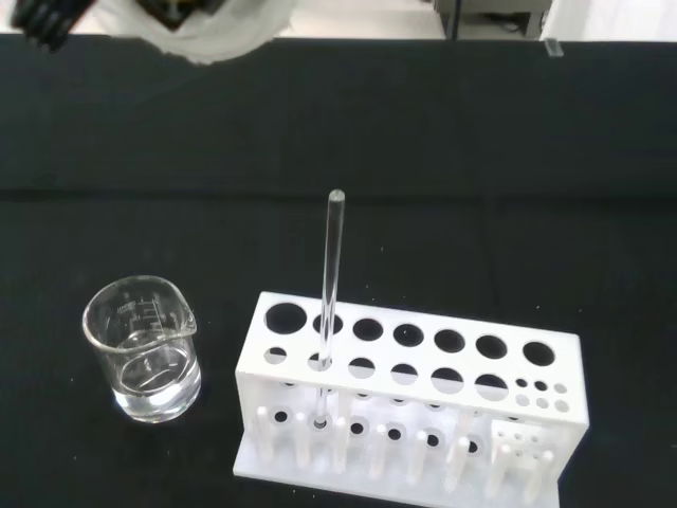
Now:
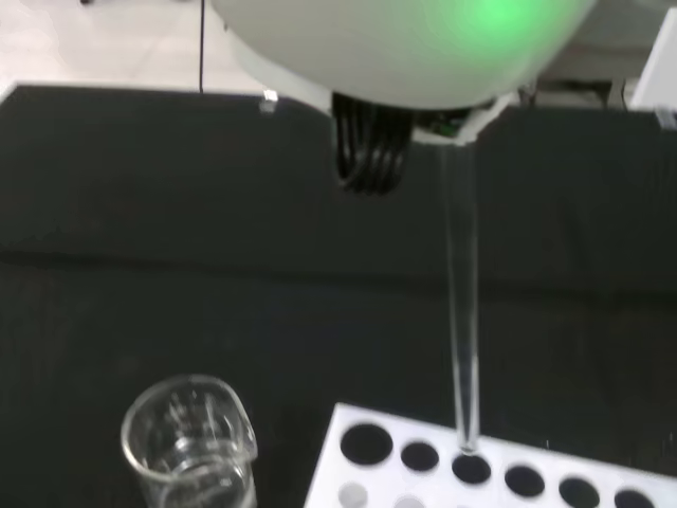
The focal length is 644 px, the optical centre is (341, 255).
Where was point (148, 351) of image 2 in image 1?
[97, 268]
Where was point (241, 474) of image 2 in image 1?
[185, 351]
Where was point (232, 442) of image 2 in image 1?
[176, 331]
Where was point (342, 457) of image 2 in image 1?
[266, 329]
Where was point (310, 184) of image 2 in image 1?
[235, 116]
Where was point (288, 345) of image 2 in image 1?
[222, 256]
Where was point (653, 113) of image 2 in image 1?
[543, 42]
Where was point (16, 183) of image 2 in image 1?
out of view
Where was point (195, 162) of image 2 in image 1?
[125, 99]
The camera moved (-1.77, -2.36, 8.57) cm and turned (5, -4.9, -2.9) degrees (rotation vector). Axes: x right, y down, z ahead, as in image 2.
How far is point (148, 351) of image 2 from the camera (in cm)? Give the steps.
Match in image 1: (97, 268)
Lens distortion: small
Corrected for the turn = (97, 268) rotated by (-5, 4.9, 2.9) degrees = (155, 313)
Parallax in y = 313 - 351 = -38 px
Pixels from centre = 313 - 255 = 58 px
Depth = (focal length × move down - pixels from centre × move ahead) / parallax = (644 × (-2.36) - 58 × 8.57) / (-38) = (-1519.84 - 497.06) / (-38) = -2016.9 / (-38) = 53.1 cm
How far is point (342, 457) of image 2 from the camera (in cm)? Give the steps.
Match in image 1: (266, 329)
Lens distortion: small
Corrected for the turn = (266, 329) rotated by (-5, 4.9, 2.9) degrees = (316, 383)
Parallax in y = 383 - 457 = -74 px
Pixels from centre = 383 - 255 = 128 px
Depth = (focal length × move down - pixels from centre × move ahead) / parallax = (644 × (-2.36) - 128 × 8.57) / (-74) = (-1519.84 - 1096.96) / (-74) = -2616.8 / (-74) = 35.4 cm
